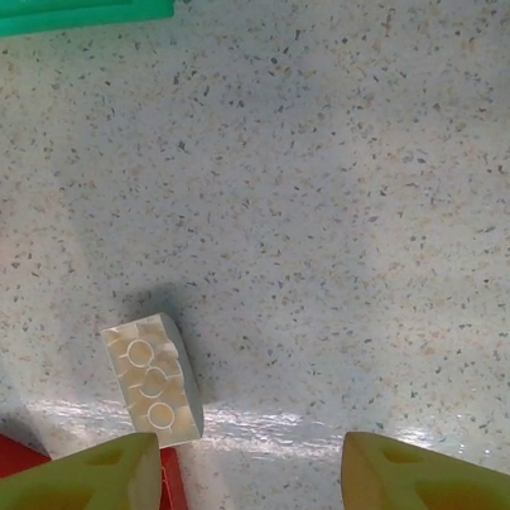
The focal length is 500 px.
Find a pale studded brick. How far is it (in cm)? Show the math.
Position in the image: (154, 378)
Edge pixels: (136, 321), (179, 444)
Apparent span = √((179 − 136)² + (444 − 321)²) = 130 px
True span ≈ 6.3 cm
Depth = focal length × true span ÷ apparent span = 500 × 6.3 ÷ 130 = 24.2 cm
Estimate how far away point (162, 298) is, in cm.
25.4
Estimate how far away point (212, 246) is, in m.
0.247
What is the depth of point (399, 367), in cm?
24.1
